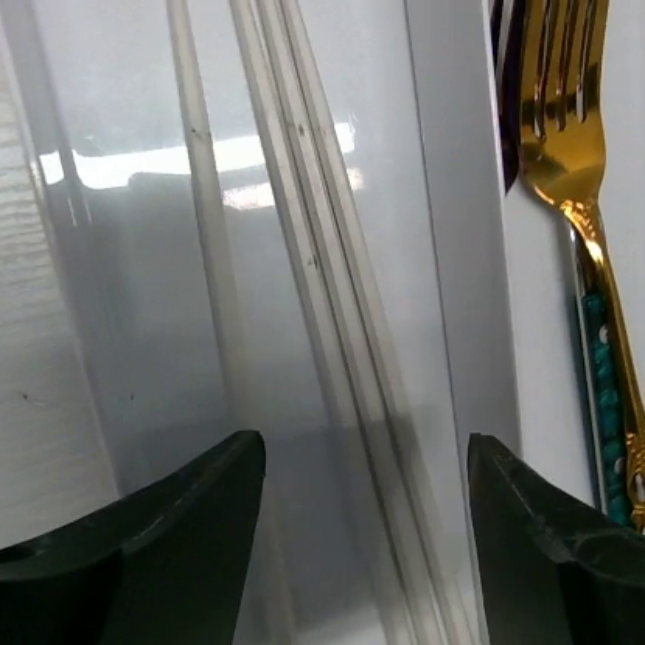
Query: left/right distance from the fingertips to the gold fork
(A) 2.1 inches right
(B) 2.1 inches left
Result: (A) 2.1 inches right
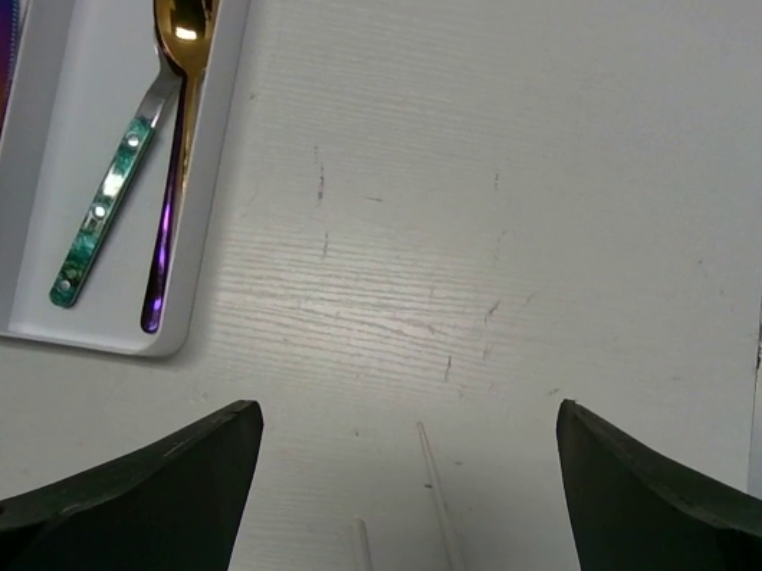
Query: left/right distance from the fingertips to the purple handle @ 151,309
(A) 6.2 inches left
(B) 6.2 inches right
Result: (A) 6.2 inches left
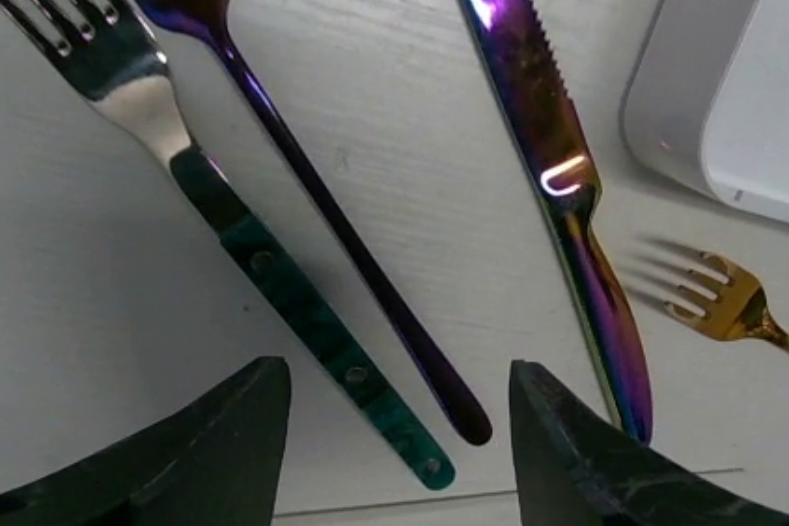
Query: left/right distance from the fingertips to the gold fork @ 737,314
(A) 4.6 inches right
(B) 4.6 inches left
Result: (A) 4.6 inches right
